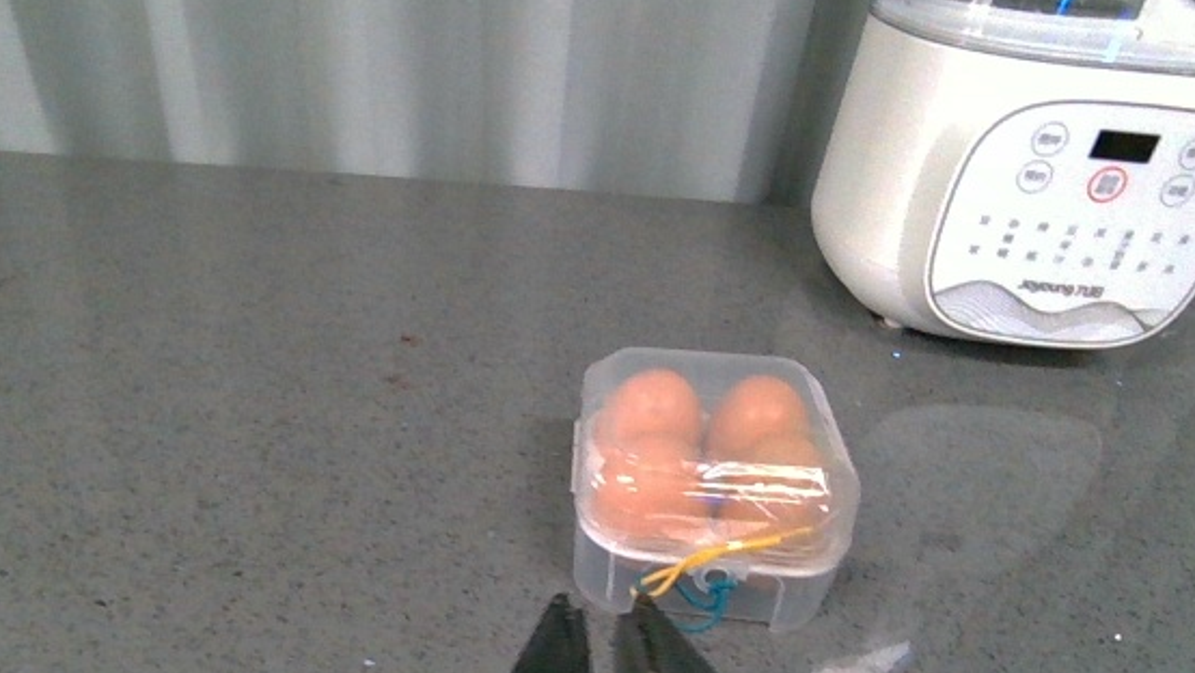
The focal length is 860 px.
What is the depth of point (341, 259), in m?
0.575
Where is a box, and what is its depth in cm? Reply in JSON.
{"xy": [712, 462], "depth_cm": 30.1}
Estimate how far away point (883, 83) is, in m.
0.493
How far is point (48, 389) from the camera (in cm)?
42.0
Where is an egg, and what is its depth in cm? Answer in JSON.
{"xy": [760, 408], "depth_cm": 32.3}
